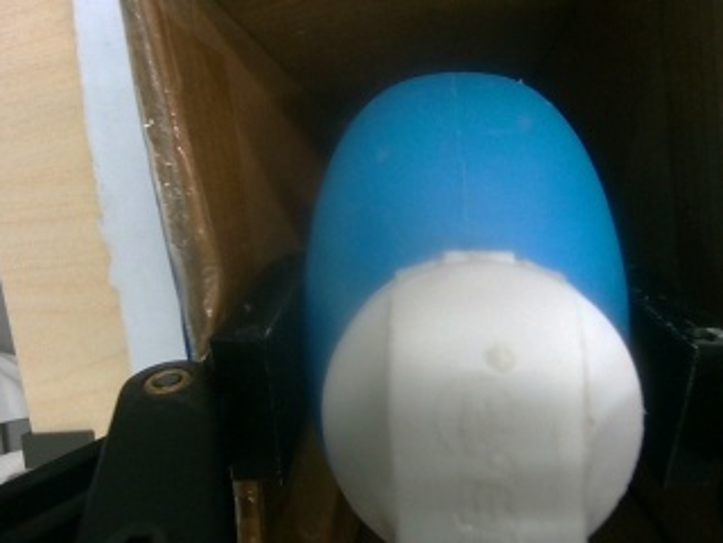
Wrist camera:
**Depth check: which is nearer the camera, the spot at (82, 127) or the spot at (281, 50)?**
spot at (281, 50)

**Need to know the nearer one: the spot at (39, 98) or the spot at (638, 64).**
spot at (638, 64)

**Which would the camera see as farther away: the spot at (667, 134) or the spot at (107, 401)?**
spot at (107, 401)

**Tell me the distance between the spot at (281, 50) and the spot at (39, 98). (in meters) Round it. Just the number.**
0.22

**Compute the depth of the spot at (100, 397) in camera coordinates. (in meters) Round it. Just the number.**
0.29

